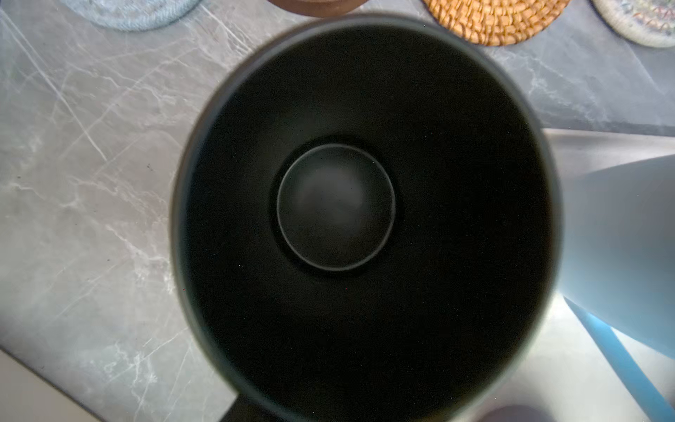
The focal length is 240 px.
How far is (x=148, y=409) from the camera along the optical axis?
0.483 feet

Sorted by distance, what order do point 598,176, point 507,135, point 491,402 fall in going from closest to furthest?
point 507,135 → point 598,176 → point 491,402

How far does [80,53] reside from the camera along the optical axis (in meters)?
0.135

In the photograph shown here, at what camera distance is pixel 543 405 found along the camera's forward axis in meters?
0.157

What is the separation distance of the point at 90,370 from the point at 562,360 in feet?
0.987

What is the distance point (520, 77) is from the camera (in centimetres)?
14.9

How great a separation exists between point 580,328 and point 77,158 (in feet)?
1.082

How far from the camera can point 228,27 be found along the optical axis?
13.8cm

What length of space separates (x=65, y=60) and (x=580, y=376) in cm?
36.9

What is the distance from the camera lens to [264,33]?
14.0 centimetres

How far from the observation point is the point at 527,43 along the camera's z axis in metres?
0.148

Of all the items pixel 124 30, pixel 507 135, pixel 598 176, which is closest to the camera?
pixel 507 135

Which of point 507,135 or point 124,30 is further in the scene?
point 124,30

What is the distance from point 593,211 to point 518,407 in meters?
0.129

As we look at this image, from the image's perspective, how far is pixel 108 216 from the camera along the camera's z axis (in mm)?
140

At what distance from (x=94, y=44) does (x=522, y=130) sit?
0.208 metres

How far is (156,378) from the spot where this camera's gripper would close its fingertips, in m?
0.128

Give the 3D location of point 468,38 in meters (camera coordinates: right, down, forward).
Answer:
(0.083, -0.094, 0.141)

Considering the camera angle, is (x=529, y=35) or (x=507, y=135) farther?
(x=529, y=35)

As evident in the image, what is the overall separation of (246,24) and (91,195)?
131 mm

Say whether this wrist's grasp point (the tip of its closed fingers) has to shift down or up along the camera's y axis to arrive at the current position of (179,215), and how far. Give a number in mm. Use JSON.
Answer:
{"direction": "up", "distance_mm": 49}

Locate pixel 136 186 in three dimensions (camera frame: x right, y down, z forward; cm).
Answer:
(-11.4, -1.1, 14.0)

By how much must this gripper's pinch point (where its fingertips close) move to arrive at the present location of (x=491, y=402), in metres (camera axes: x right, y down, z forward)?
(0.108, 0.070, 0.062)

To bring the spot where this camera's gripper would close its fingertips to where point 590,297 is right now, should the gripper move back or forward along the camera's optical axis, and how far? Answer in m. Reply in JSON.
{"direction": "forward", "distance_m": 0.019}

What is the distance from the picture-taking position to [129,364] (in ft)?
0.477

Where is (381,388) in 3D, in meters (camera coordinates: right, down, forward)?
(0.013, 0.044, 0.061)
